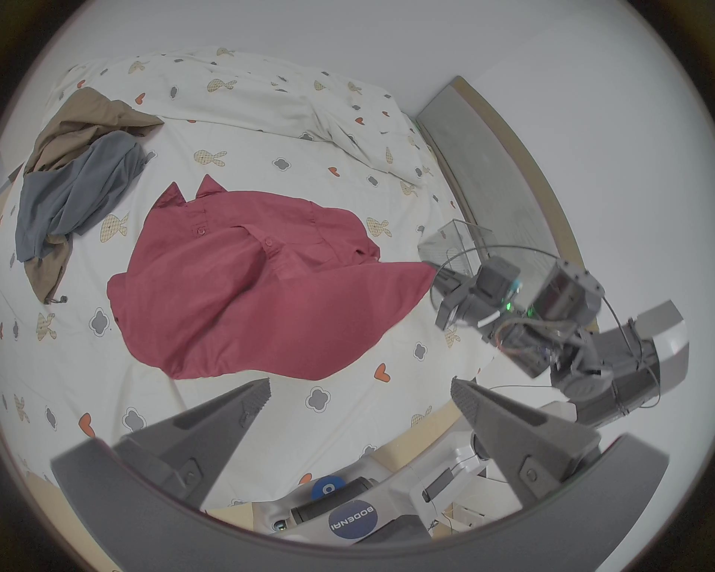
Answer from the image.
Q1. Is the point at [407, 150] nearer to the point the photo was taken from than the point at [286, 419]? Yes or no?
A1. no

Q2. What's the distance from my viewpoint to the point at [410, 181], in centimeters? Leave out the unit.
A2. 64.5

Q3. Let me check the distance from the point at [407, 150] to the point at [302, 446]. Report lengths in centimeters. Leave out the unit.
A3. 92.6

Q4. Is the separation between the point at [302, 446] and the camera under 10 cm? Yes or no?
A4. no

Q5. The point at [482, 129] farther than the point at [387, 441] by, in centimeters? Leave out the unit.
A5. 32.6

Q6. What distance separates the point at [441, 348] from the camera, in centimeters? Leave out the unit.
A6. 50.9

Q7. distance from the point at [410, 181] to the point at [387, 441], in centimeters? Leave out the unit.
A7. 79.9

